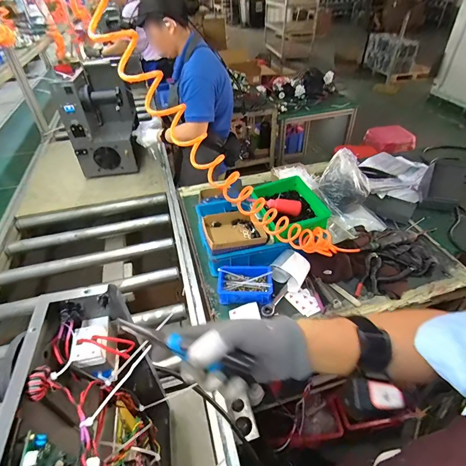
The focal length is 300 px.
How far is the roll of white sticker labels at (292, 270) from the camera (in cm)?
87.2
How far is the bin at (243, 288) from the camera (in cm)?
84.9
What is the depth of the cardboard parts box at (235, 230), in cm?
91.8
